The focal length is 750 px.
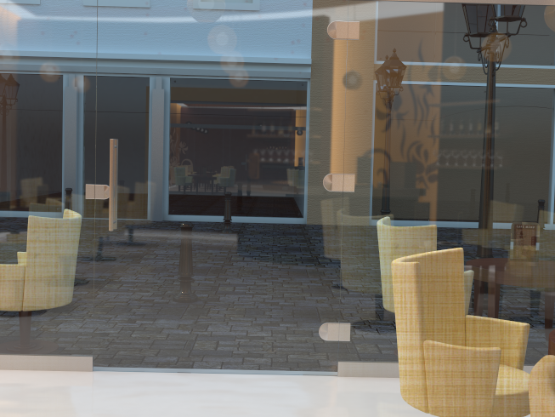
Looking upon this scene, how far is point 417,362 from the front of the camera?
3.33m

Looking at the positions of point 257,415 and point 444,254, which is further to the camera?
point 257,415

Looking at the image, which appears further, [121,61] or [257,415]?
[121,61]

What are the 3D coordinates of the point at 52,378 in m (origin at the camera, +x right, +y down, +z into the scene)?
(-1.45, 1.09, 4.90)

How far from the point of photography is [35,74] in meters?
4.94

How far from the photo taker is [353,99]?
16.3 ft

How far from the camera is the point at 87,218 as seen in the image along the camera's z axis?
16.4 ft

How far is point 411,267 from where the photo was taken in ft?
10.7

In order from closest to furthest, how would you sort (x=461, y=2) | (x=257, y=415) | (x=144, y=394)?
(x=257, y=415)
(x=144, y=394)
(x=461, y=2)

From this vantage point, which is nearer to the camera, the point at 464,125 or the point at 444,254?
the point at 444,254

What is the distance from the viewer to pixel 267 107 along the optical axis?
195 inches

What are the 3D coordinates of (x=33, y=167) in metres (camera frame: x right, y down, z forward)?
(-1.61, -0.27, 4.98)

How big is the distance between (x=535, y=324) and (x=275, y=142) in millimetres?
2132

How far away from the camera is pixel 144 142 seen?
16.3 ft

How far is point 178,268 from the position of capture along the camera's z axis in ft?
16.5

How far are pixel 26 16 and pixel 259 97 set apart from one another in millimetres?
1604

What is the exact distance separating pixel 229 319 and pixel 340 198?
1092 mm

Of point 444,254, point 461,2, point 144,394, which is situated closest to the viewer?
point 444,254

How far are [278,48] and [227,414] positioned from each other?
232 cm

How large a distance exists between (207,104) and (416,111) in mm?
1381

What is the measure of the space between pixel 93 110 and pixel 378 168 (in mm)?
1916

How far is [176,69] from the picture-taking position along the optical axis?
4.94 metres

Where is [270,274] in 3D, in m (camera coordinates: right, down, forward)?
(-0.05, 0.44, 5.04)
